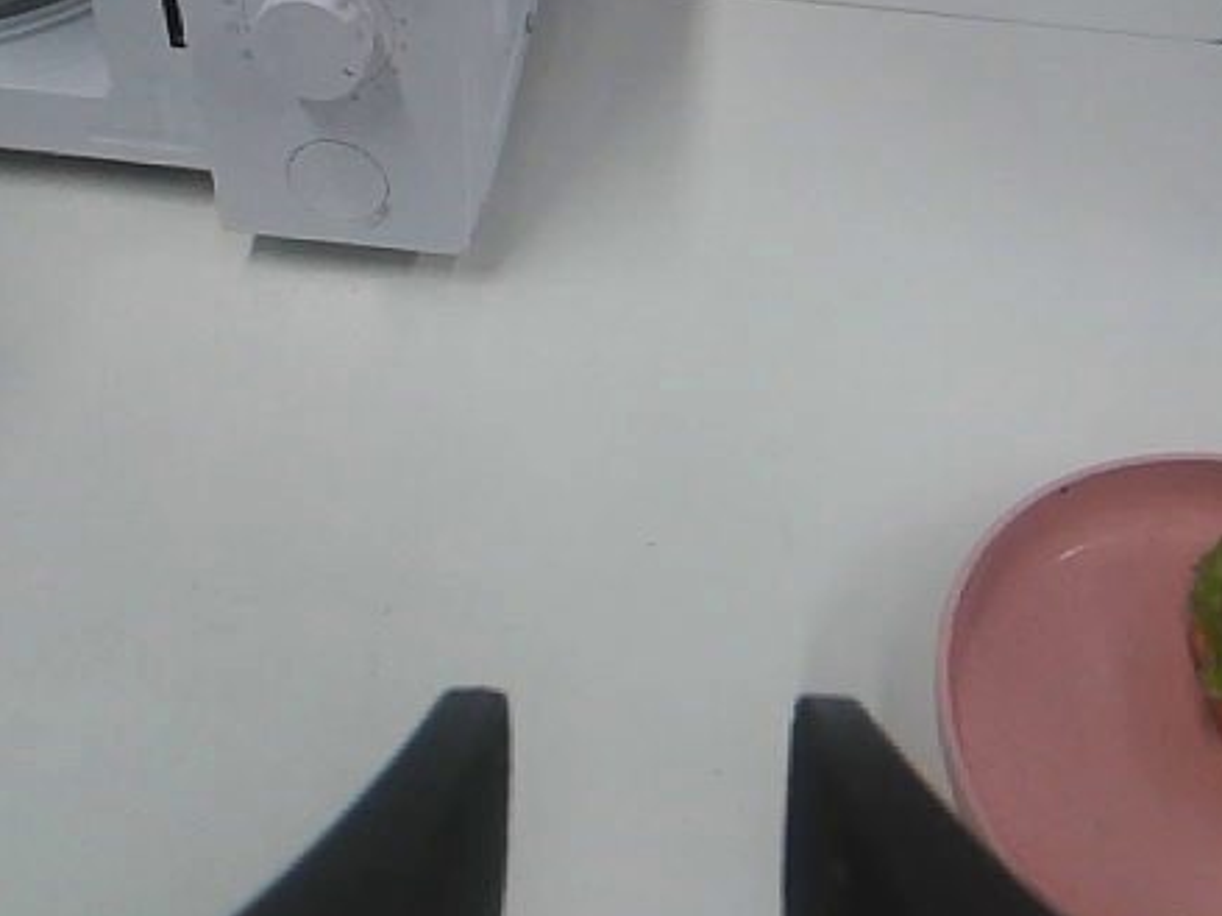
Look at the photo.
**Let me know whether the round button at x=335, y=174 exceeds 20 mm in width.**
yep

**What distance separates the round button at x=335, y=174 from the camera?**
I'd say 44.2 cm.

